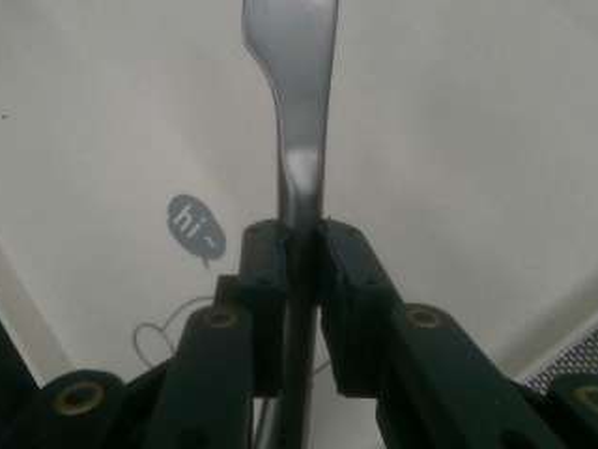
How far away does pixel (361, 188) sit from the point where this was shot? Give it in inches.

It's about 6.3 inches away.

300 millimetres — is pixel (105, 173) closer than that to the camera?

Yes

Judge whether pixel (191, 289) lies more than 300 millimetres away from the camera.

No

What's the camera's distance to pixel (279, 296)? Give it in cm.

That's 7.1 centimetres.

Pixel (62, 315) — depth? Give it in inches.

Roughly 6.4 inches from the viewpoint.

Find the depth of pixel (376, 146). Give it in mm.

I'd say 161 millimetres.

